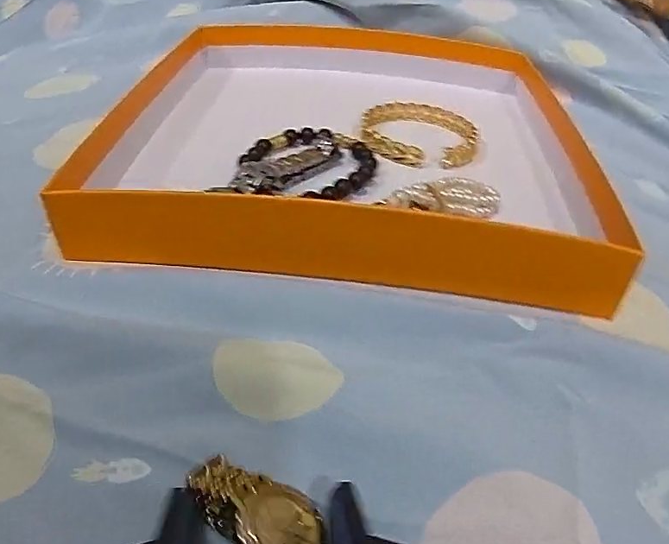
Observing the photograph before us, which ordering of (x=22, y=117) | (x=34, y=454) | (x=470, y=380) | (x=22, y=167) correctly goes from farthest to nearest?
1. (x=22, y=117)
2. (x=22, y=167)
3. (x=470, y=380)
4. (x=34, y=454)

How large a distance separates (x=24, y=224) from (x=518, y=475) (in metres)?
0.210

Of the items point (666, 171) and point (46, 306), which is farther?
point (666, 171)

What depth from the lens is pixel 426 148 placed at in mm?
253

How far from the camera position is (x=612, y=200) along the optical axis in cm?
18.6

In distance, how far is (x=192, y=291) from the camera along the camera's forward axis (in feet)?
0.559

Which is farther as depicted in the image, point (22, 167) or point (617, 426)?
point (22, 167)

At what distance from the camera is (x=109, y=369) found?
0.146m

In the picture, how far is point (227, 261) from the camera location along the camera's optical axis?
0.175m

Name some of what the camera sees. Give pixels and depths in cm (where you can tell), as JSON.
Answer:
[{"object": "dark beaded bracelet", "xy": [312, 161]}, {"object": "gold bangle", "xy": [419, 131]}, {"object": "gold watch", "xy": [273, 528], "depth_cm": 10.6}, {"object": "orange box", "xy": [346, 248], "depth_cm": 16.9}]

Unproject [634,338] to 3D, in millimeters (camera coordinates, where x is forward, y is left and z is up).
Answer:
(167, -106, -18)

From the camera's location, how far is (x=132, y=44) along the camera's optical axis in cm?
37.4

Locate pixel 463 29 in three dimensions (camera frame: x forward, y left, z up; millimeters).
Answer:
(336, -91, 169)

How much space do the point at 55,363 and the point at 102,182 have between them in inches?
3.59

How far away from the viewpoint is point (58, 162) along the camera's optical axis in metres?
0.241

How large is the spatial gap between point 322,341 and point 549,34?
0.329 metres

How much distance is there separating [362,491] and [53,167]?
0.215 m

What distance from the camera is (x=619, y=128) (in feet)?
0.986
